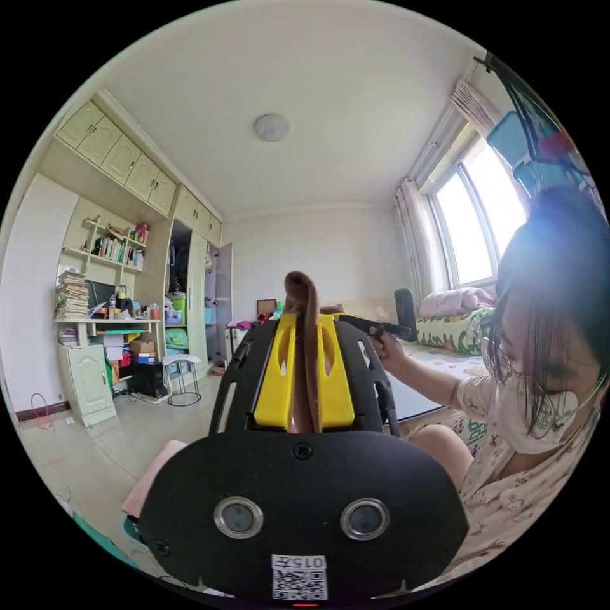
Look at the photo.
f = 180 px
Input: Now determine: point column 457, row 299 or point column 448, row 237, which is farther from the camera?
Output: point column 448, row 237
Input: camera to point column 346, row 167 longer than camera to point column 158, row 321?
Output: yep
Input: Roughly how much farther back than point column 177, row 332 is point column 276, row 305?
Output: 0.99 meters
